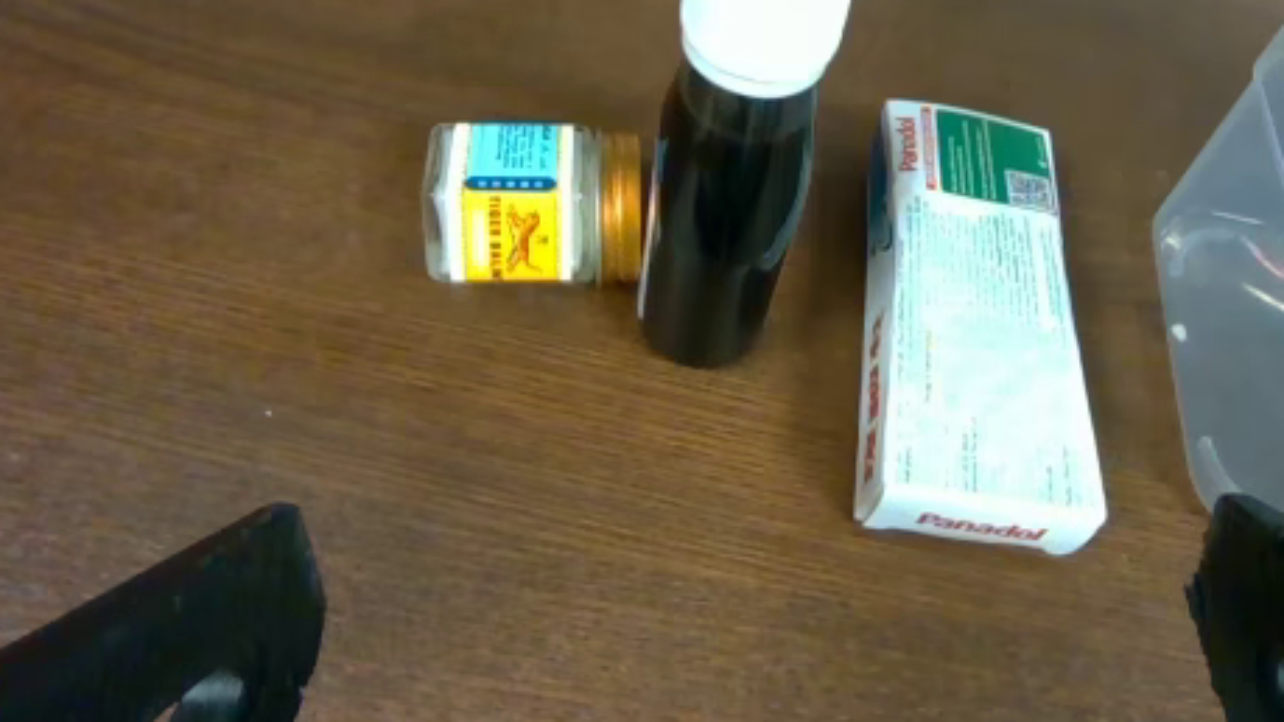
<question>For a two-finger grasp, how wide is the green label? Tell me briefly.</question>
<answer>About 33 millimeters across.</answer>
